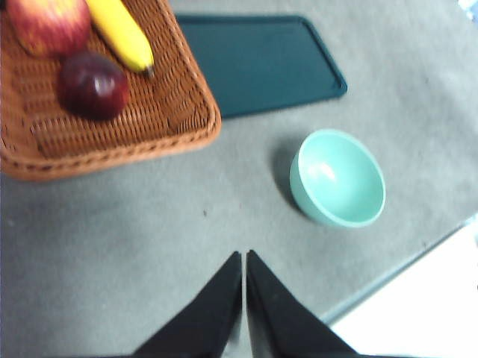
Q1. Out of the banana and the wicker basket near (172, 115), which is farther from where the gripper's fingertips are?
A1. banana

Q2. Compared to the plum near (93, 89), does the wicker basket near (172, 115) lie to the left or the right in this wrist-camera image?
A2. right

Q3. Measured from the banana, is the plum up or down in the camera frame?
A3. down

